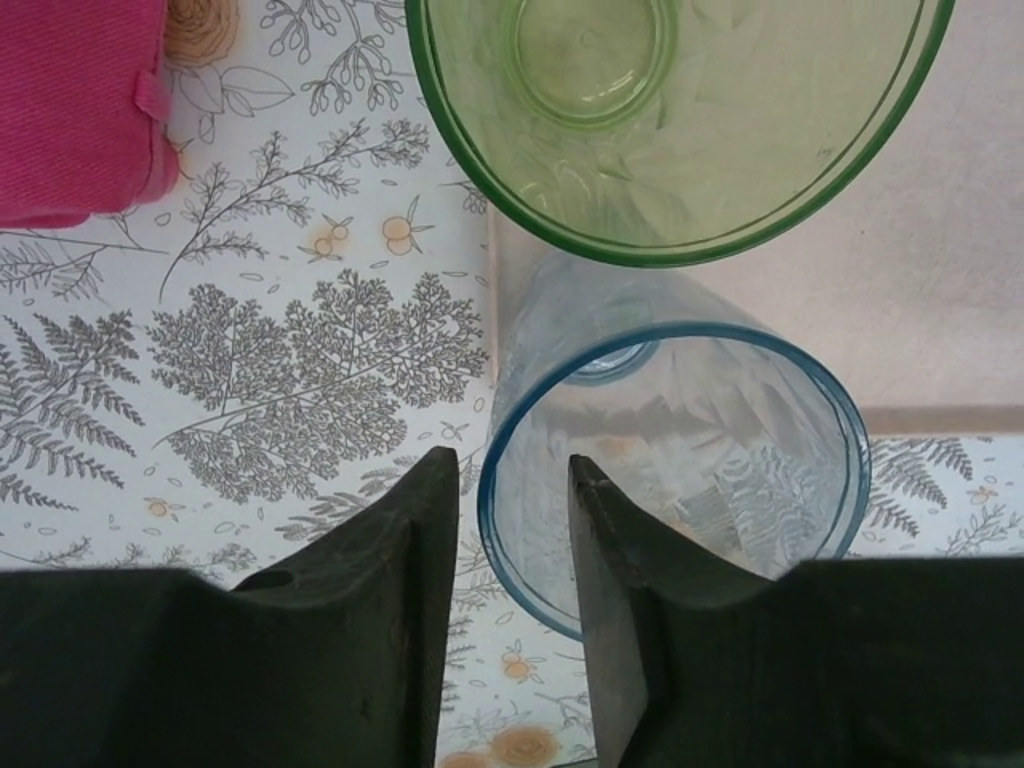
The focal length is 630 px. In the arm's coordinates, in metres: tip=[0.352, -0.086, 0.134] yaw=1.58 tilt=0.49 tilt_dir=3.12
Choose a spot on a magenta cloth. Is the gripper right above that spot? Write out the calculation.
Magenta cloth: at (87, 151)
Going straight down, the gripper lands at: (511, 464)
Error right in the image ≈ -0.126 m
Error up in the image ≈ 0.070 m
Image right, in the arm's axes = (cos(yaw), sin(yaw)) = (cos(1.58), sin(1.58)) = (-0.009, 1.000)
Image up, in the arm's axes = (-sin(yaw), cos(yaw)) = (-1.000, -0.009)
Move = error right × image right + error up × image up = -0.126 × (-0.009, 1.000) + 0.070 × (-1.000, -0.009) = (-0.069, -0.127) m
New position = tip + move = (0.352, -0.086) + (-0.069, -0.127) = (0.283, -0.213) m
Length of the move = √((-0.069)² + (-0.127)²) = 0.145 m
Lined up (within 0.02 m)? 0.145 ≥ 0.02, so no
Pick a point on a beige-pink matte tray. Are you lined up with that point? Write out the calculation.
Beige-pink matte tray: at (898, 284)
Going straight down, the gripper lands at: (511, 464)
Error right in the image ≈ 0.160 m
Error up in the image ≈ 0.016 m
Image right, in the arm's axes = (cos(yaw), sin(yaw)) = (cos(1.58), sin(1.58)) = (-0.009, 1.000)
Image up, in the arm's axes = (-sin(yaw), cos(yaw)) = (-1.000, -0.009)
Move = error right × image right + error up × image up = 0.160 × (-0.009, 1.000) + 0.016 × (-1.000, -0.009) = (-0.017, 0.160) m
New position = tip + move = (0.352, -0.086) + (-0.017, 0.160) = (0.335, 0.074) m
Length of the move = √((-0.017)² + 0.160²) = 0.161 m
Lined up (within 0.02 m)? 0.161 ≥ 0.02, so no
